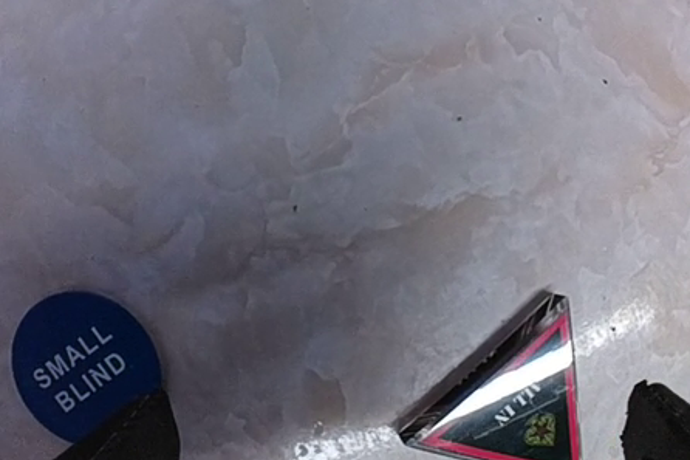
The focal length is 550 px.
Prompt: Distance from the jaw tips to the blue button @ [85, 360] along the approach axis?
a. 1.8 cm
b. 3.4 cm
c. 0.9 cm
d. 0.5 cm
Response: b

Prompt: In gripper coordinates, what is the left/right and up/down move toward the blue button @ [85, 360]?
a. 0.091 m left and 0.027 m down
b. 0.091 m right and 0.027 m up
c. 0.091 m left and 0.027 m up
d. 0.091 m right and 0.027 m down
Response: a

